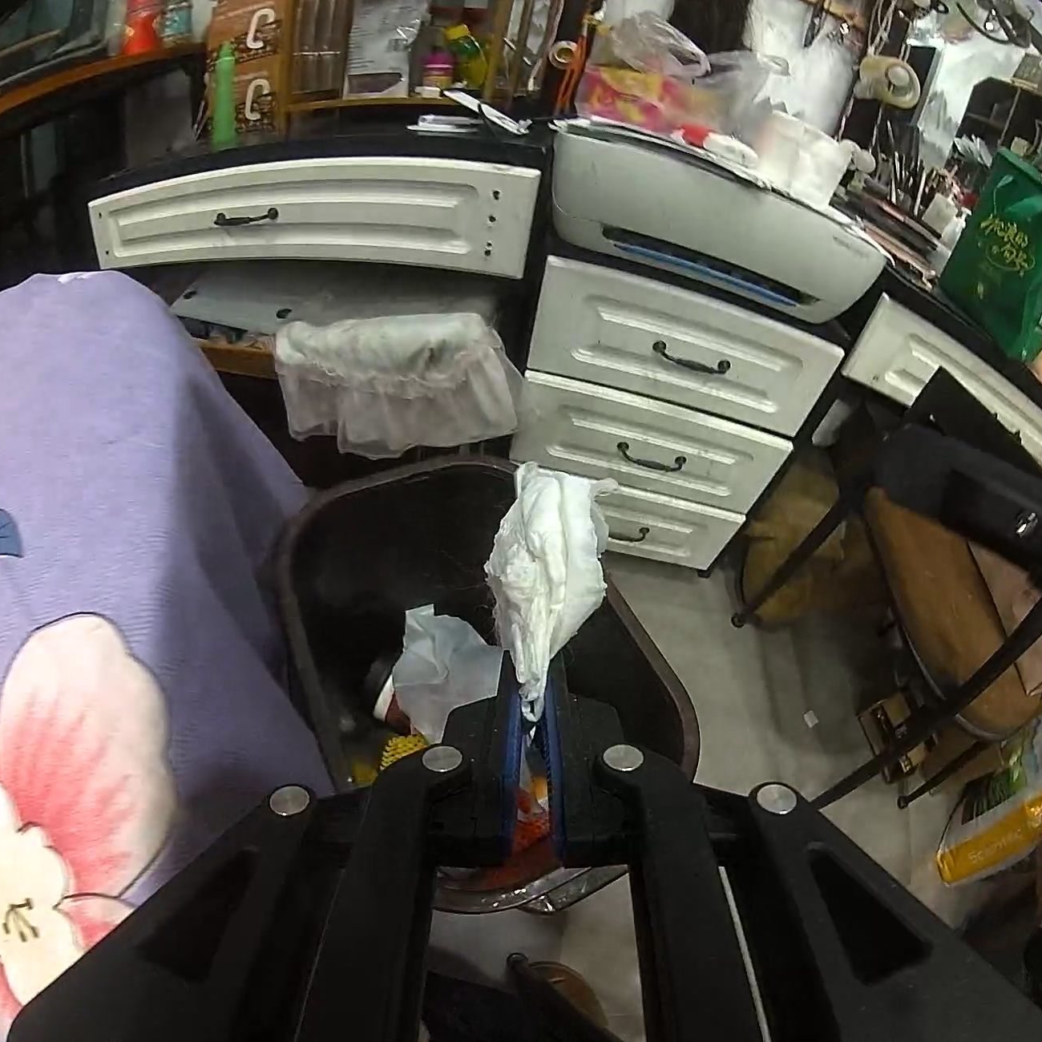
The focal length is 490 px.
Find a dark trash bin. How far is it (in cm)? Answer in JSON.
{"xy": [377, 547], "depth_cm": 39.6}
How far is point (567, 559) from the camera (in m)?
0.113
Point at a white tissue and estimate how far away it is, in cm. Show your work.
Location: (547, 580)
Endpoints: (488, 582), (598, 606)
Span in pixels = √((598 - 488)² + (606 - 582)²) = 113 px
Actual span ≈ 2.6 cm
Depth = focal length · actual span / span in pixels = 490 · 2.6 / 113 = 11.3 cm
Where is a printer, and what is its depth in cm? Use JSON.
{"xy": [653, 204], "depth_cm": 42.9}
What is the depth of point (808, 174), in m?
0.363
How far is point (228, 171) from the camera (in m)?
0.426
